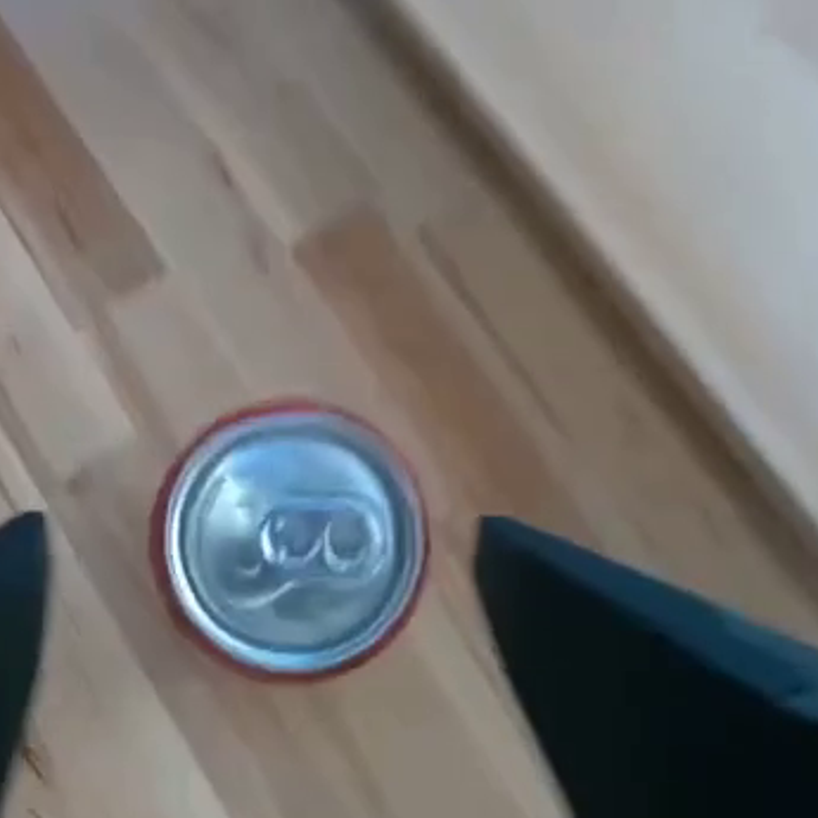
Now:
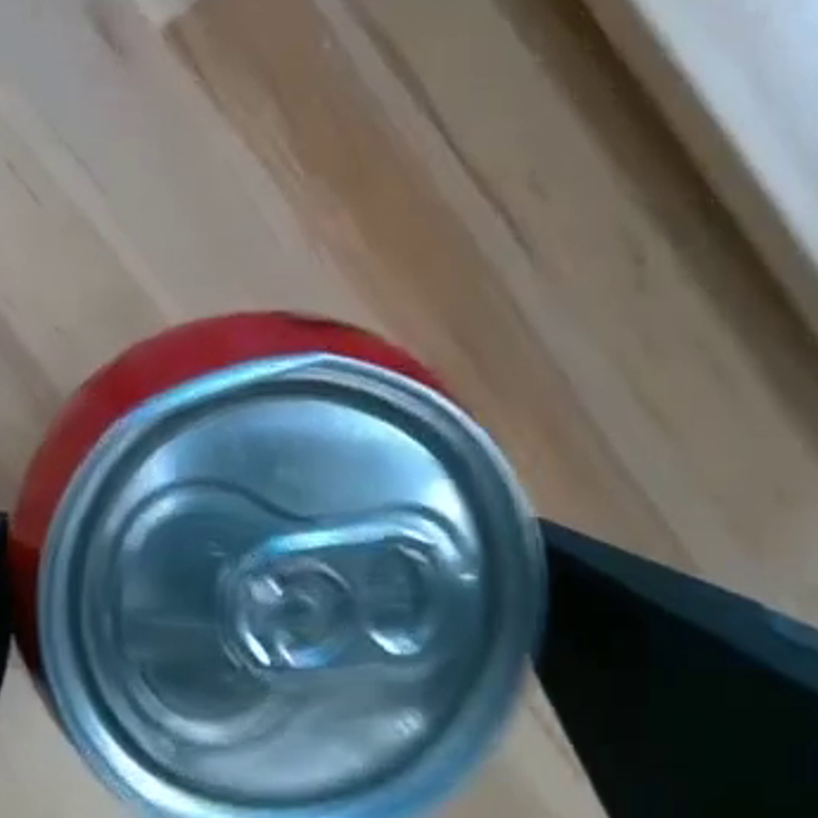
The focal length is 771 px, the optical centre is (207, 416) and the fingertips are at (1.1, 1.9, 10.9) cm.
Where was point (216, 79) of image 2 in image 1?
[325, 282]
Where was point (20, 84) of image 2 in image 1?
[197, 278]
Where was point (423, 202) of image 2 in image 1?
[469, 375]
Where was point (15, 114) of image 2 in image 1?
[191, 297]
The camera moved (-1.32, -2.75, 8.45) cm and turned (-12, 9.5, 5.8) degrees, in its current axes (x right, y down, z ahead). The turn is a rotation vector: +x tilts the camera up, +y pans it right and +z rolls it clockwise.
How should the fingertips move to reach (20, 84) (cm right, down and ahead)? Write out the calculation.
Same point in image 1: (197, 278)
Lens distortion: small, but the shift is too small to rely on once the turn is undone
Depth by eye ≈ 19.6 cm
Right of the camera = (x − centre x) × depth ÷ focal length = (20 − 207) × 19.6 ÷ 771 = -4.8 cm
Down from the camera = (y − centre y) × depth ÷ focal length = (84 − 416) × 19.6 ÷ 771 = -8.4 cm
Offset = (right, down, depth) − fingertips = (-4.8, -8.4, 19.6) − (1.1, 1.9, 10.9) = (-5.9, -10.3, 8.7) cm
If I closed now, would that point be between the fingertips? no
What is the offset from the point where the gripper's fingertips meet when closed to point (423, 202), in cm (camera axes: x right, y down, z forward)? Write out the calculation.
Same point in image 1: (469, 375)
Lens distortion: small
Without the rotation = (469, 375) rotated by (12, -9.5, -5.8) degrees = (326, 194)
Disparity in x = 326 − 423 = -97 px
Pixels from centre = 326 − 207 = 119 px
Depth = (focal length × move right − pixels from centre × move ahead) ÷ disparity = (771 × (-1.32) − 119 × 8.45) ÷ (-97) = (-1017.72 − 1005.55) ÷ (-97) = -2023.27 ÷ (-97) = 20.9 cm
Right of the camera = (x − centre x) × depth ÷ focal length = (423 − 207) × 20.9 ÷ 771 = 5.9 cm
Down from the camera = (y − centre y) × depth ÷ focal length = (202 − 416) × 20.9 ÷ 771 = -5.8 cm
Offset = (right, down, depth) − fingertips = (5.9, -5.8, 20.9) − (1.1, 1.9, 10.9) = (4.8, -7.7, 10.0) cm
If I closed now, would that point be between the fingertips? no
